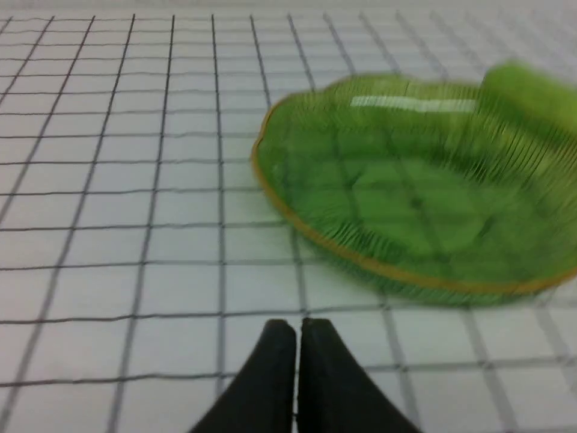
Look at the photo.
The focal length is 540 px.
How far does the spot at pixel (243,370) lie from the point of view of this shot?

91 mm.

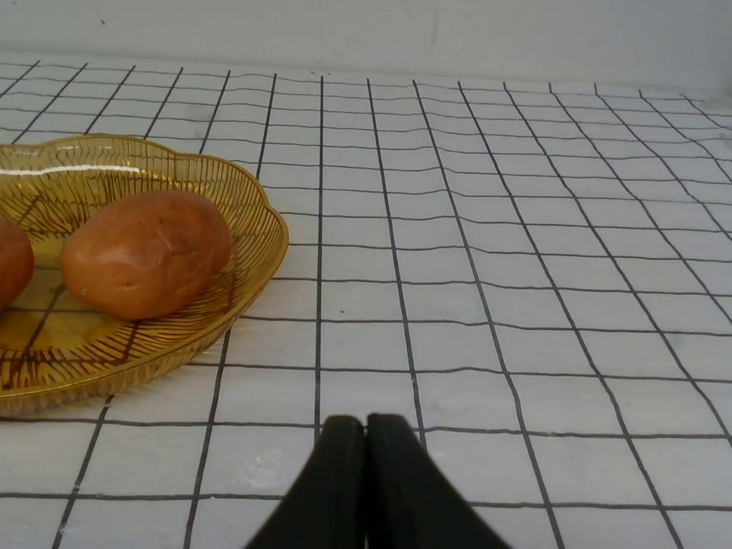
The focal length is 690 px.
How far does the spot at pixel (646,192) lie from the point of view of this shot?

536 mm.

